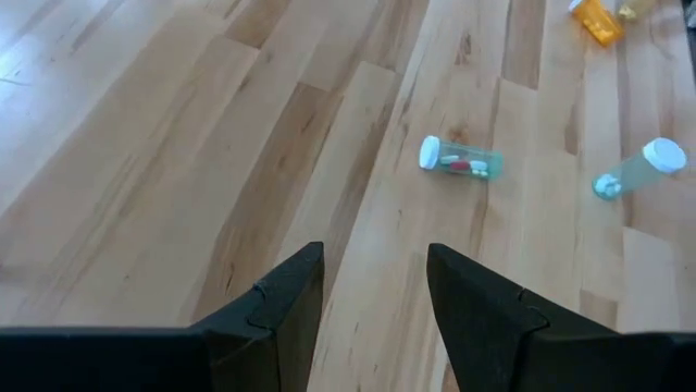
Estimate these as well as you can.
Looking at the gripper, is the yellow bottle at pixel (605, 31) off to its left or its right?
For the yellow bottle at pixel (605, 31), it's right.
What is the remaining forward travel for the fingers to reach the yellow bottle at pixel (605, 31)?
That'd be 33.7 cm.
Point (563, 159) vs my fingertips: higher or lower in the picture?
Point (563, 159) is higher in the picture.
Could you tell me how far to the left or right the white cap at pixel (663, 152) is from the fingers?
Maybe 20.7 cm right.
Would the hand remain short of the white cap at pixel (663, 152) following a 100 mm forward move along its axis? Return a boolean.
True
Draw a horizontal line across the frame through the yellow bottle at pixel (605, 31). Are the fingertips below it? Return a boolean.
True.
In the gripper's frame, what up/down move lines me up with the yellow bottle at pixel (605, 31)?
It's 9.9 cm up.
